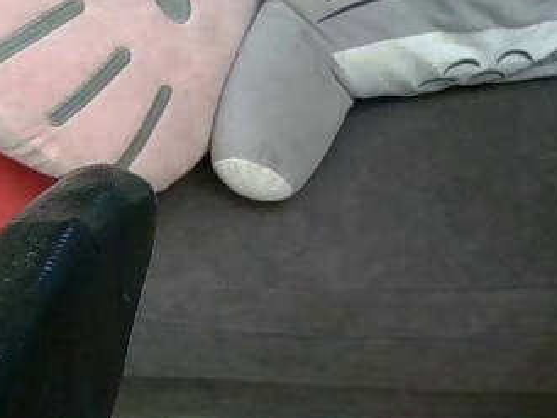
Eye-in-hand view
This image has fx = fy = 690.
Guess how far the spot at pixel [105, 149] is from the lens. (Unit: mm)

482 mm

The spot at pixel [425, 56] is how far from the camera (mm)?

573 mm

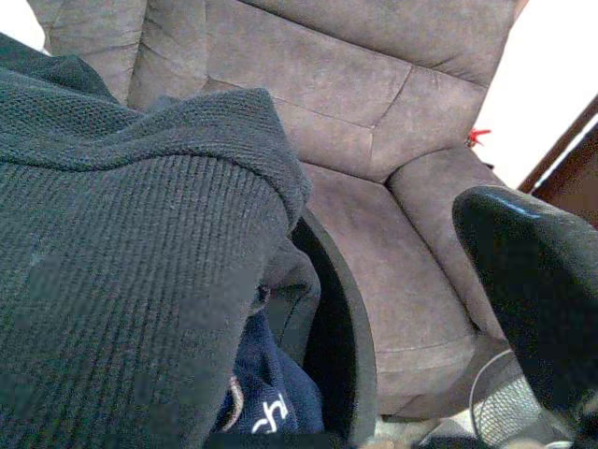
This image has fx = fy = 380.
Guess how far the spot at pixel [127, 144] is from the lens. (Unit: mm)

78 mm

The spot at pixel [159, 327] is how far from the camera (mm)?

61 mm

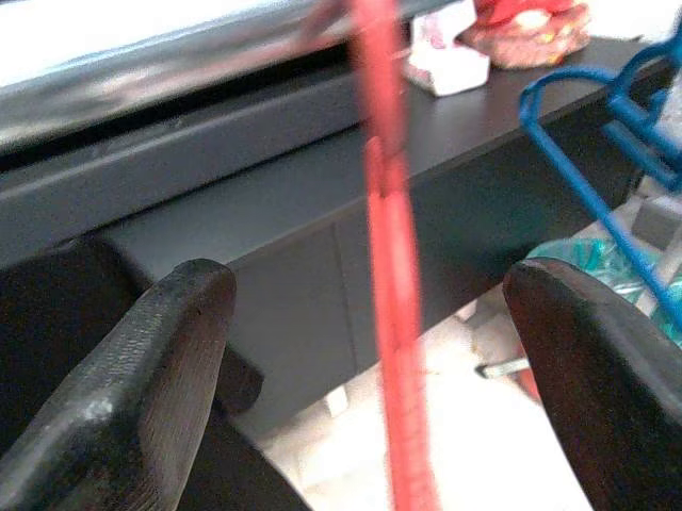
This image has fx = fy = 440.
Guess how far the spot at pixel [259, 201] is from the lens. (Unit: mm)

548 mm

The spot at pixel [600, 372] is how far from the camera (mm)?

67 mm

